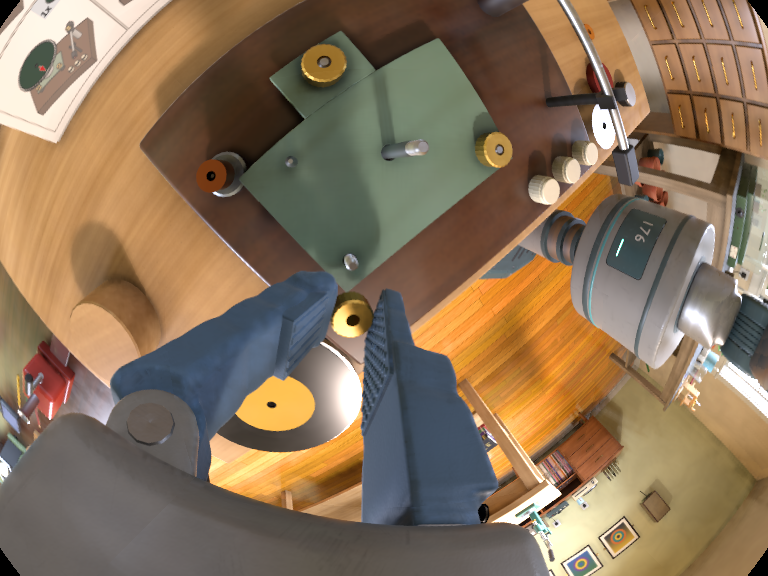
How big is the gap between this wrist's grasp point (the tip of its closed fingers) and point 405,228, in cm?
5.0

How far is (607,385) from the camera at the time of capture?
2.488 m

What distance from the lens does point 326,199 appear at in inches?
5.27

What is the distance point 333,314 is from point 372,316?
19 millimetres

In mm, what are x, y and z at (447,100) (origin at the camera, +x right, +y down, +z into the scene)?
(34, -102, 126)

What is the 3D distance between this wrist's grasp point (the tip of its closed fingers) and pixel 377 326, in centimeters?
2.8

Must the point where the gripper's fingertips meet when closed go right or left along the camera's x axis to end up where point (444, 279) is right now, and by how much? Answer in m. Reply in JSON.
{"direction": "right", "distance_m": 0.049}

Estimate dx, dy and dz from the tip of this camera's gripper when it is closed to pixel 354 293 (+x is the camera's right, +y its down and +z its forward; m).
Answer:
(-0.008, -0.011, -0.010)

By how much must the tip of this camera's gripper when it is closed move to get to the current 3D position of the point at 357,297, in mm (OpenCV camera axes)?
(-6, -9, -14)

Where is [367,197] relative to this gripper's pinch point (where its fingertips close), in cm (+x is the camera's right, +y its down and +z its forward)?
(-0.2, -6.0, -0.5)

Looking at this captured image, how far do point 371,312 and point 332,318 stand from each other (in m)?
0.019

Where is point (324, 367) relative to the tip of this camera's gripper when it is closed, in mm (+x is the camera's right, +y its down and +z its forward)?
(-46, 56, 92)

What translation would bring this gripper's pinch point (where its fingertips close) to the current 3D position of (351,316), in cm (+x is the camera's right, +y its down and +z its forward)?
(-1.0, 0.1, -0.4)

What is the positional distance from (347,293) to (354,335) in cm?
2.1

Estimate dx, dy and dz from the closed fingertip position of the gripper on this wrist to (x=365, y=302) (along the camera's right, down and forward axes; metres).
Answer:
(-0.003, -0.007, -0.014)

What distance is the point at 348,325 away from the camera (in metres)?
0.131

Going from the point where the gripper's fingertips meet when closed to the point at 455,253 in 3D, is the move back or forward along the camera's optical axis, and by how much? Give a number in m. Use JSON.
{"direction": "forward", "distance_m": 0.043}

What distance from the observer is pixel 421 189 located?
144 millimetres

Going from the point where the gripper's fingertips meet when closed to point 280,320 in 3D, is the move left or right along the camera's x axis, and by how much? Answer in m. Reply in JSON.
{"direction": "left", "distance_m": 0.028}

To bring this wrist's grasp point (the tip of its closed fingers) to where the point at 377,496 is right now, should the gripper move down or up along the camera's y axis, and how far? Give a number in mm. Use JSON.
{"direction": "down", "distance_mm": 36}
